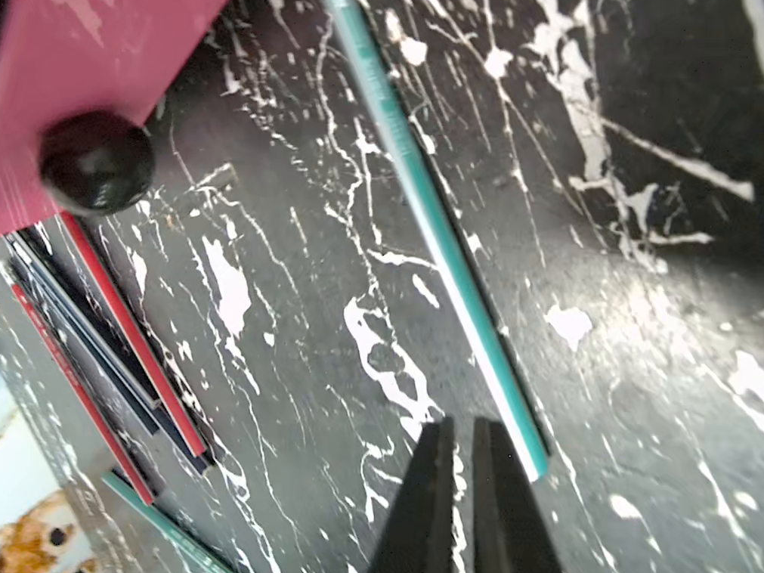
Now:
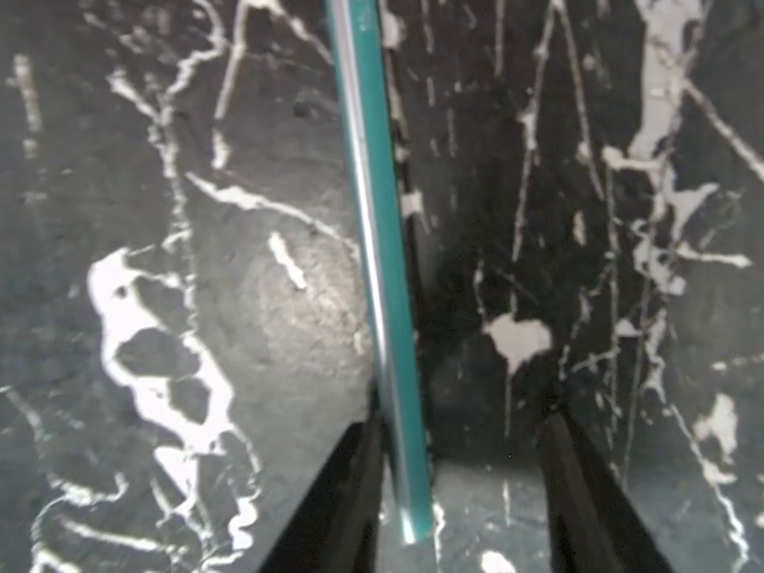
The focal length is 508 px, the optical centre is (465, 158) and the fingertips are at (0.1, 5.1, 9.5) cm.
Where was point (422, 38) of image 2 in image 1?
[445, 143]
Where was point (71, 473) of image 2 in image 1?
[367, 437]
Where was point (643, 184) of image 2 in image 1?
[604, 197]
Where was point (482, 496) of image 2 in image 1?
[592, 448]
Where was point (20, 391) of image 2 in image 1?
[335, 387]
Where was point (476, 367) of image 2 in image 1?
[550, 347]
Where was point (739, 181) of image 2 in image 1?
[671, 177]
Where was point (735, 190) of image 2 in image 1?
[672, 185]
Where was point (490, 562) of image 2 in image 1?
[619, 505]
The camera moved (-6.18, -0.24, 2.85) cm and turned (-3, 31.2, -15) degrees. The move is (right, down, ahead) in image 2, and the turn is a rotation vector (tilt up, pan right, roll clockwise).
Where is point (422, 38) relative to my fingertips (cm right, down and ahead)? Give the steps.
In image 1: (445, 143)
Lens distortion: small
Corrected for the turn = (445, 143) rotated by (3, -31.2, 15) degrees = (143, 63)
Shift in x = 143 - 422 = -279 px
Pixels from centre = 143 - 465 = -322 px
Depth = (focal length * move right - pixels from centre * move ahead) / shift = (508 * (-6.18) - (-322) * 2.85) / (-279) = (-3139.44 - (-917.7)) / (-279) = -2221.74 / (-279) = 8.0 cm
Right of the camera: about -0.7 cm
Down from the camera: about -1.7 cm
Offset = (right, down, depth) - fingertips = (-0.7, -1.7, 8.0) - (0.1, 5.1, 9.5) = (-0.8, -6.8, -1.5) cm
Would closing now pinch that exact spot? no
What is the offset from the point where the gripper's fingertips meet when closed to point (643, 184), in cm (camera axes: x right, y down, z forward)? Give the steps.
In image 1: (604, 197)
Lens distortion: small
Corrected for the turn = (604, 197) rotated by (3, -31.2, 15) degrees = (312, 168)
Shift in x = 312 - 643 = -331 px
Pixels from centre = 312 - 465 = -153 px
Depth = (focal length * move right - pixels from centre * move ahead) / shift = (508 * (-6.18) - (-153) * 2.85) / (-331) = (-3139.44 - (-436.05)) / (-331) = -2703.39 / (-331) = 8.2 cm
Right of the camera = (x - centre x) * depth / focal length = (643 - 465) * 8.2 / 508 = 2.9 cm
Down from the camera = (y - centre y) * depth / focal length = (184 - 158) * 8.2 / 508 = 0.4 cm
Offset = (right, down, depth) - fingertips = (2.9, 0.4, 8.2) - (0.1, 5.1, 9.5) = (2.8, -4.7, -1.3) cm
Would closing now pinch that exact spot? no
